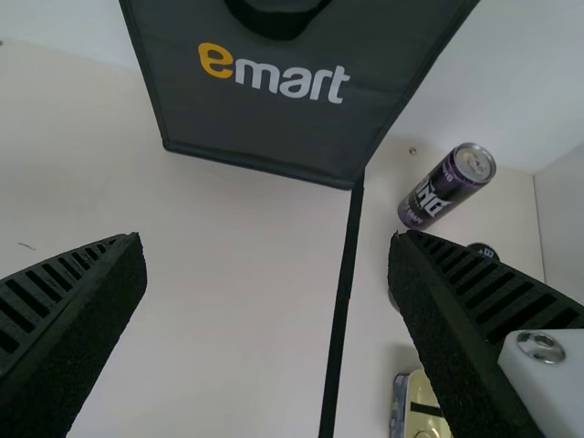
How far is the surface at column 335, row 394 from me, looking through this camera (cm)? Leave out the unit. Answer: 43
Can you tell how far the surface at column 285, row 286 is from the camera (cm)? Leave out the unit. Answer: 48
Q: distance between the surface at column 370, row 113 and the surface at column 148, row 314 (cm)? Leave out the unit. Answer: 35
Find the distance between the surface at column 370, row 113 and the camera. Use cm. Leave out the unit. Answer: 40
Could you work out the distance between the surface at column 384, row 370 and the surface at column 552, row 182 (cm)? Leave out the unit. Answer: 42
Compared with the surface at column 552, row 182, is the surface at column 384, row 370 closer to the camera? Answer: Yes.
Of the surface at column 505, row 185 and the surface at column 148, row 314, is the latter farther from the camera? Answer: No.
How far is the surface at column 505, row 185 from the surface at column 285, row 286 (cm)? Leave out the unit. Answer: 42
